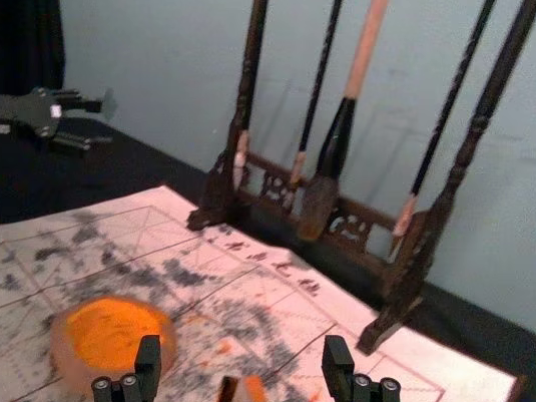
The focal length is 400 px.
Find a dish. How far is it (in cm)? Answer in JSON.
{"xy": [114, 334], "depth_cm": 31.1}
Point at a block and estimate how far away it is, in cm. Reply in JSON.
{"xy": [251, 400], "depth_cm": 19.8}
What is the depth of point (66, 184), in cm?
57.0
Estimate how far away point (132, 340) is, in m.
0.306
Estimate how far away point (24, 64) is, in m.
0.885
